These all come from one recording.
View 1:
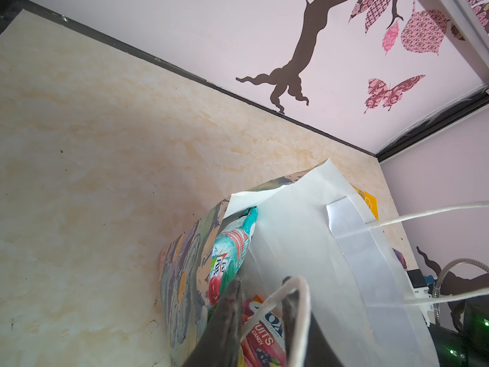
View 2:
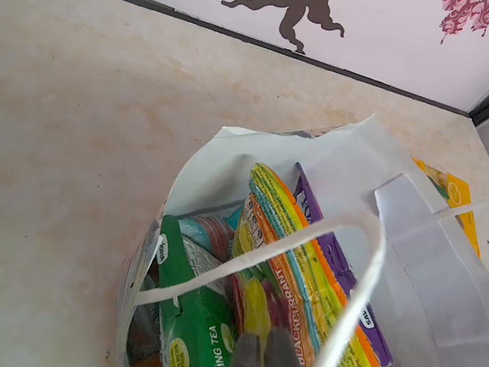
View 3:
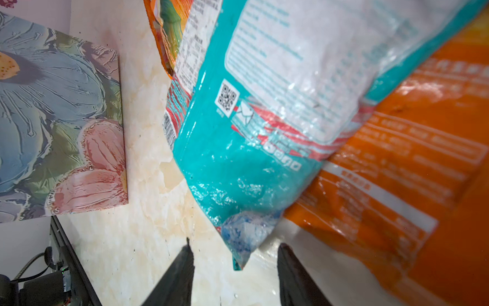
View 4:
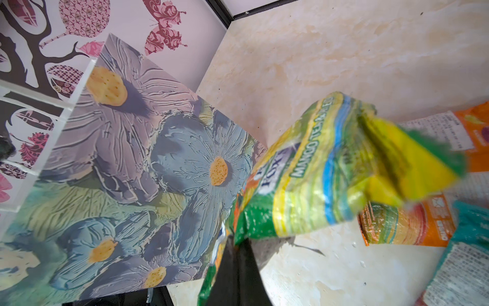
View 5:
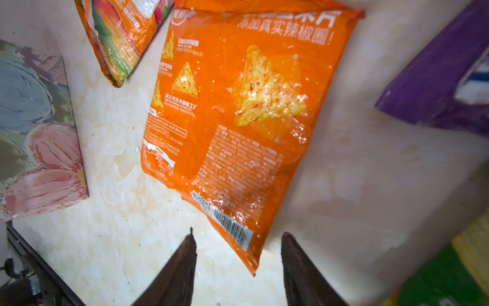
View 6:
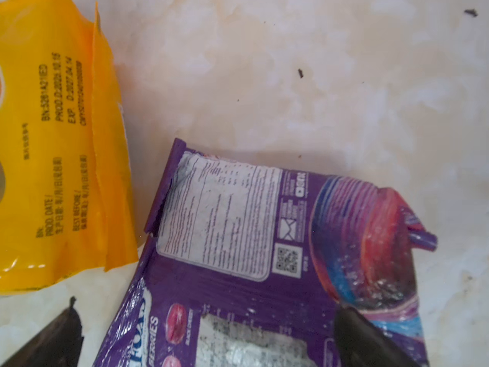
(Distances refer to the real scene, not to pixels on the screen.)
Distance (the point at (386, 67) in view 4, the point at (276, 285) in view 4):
34 centimeters
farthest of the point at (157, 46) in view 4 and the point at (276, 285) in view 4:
the point at (157, 46) in view 4
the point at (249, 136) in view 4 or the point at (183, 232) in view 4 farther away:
the point at (249, 136) in view 4
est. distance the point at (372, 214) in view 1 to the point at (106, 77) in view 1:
50 centimeters
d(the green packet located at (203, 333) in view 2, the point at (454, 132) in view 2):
80 centimeters
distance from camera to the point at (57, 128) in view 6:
10 centimeters
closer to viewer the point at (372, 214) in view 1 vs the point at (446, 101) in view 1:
the point at (372, 214) in view 1
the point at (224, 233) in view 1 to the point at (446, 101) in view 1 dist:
92 centimeters
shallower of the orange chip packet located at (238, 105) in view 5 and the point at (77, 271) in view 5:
the orange chip packet located at (238, 105) in view 5
